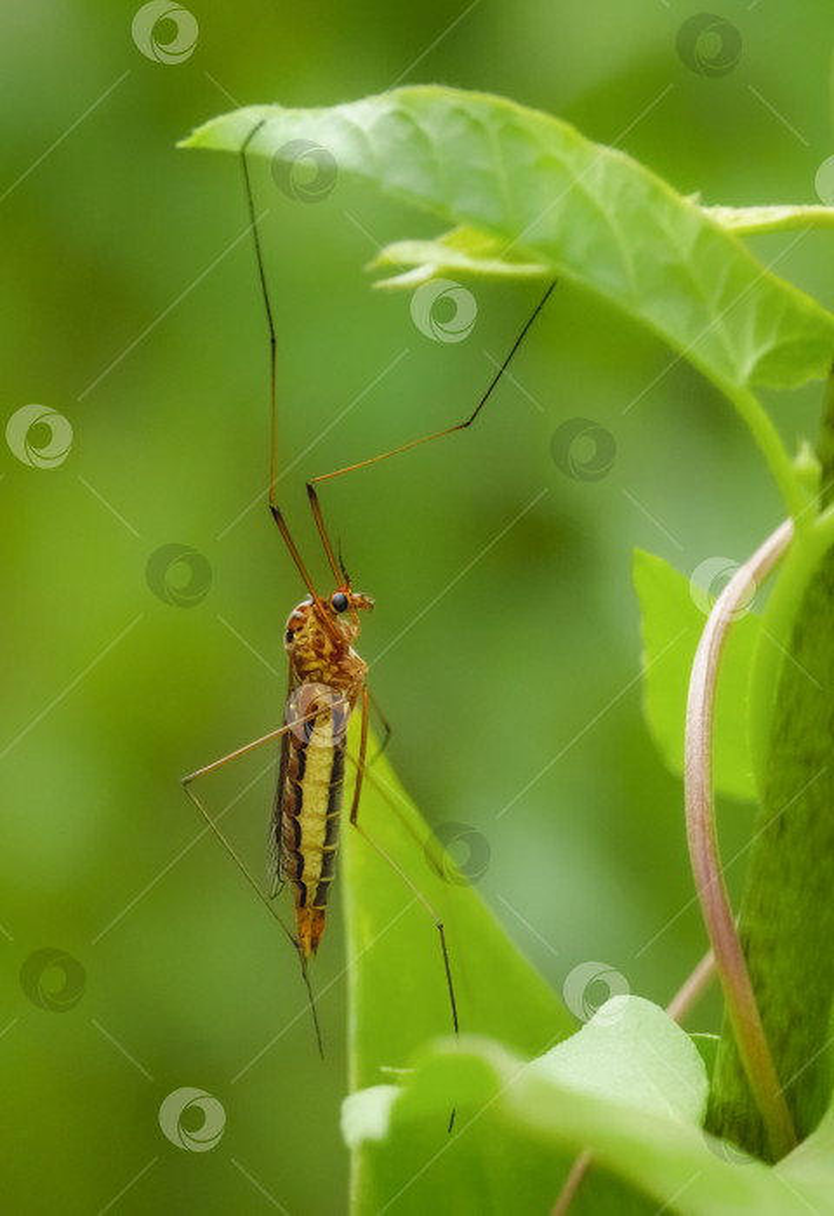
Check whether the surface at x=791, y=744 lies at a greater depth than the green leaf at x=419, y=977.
No
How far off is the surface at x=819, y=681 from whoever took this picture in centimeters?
Around 8.8 cm
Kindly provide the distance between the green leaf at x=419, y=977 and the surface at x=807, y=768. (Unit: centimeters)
Around 2.9 cm
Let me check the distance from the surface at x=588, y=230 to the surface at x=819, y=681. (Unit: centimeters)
Around 2.2 cm
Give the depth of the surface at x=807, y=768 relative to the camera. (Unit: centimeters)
Around 8.8 cm
